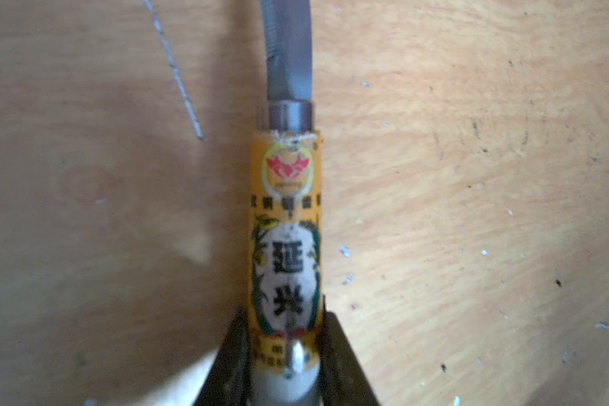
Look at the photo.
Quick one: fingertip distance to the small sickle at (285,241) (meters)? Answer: 0.037
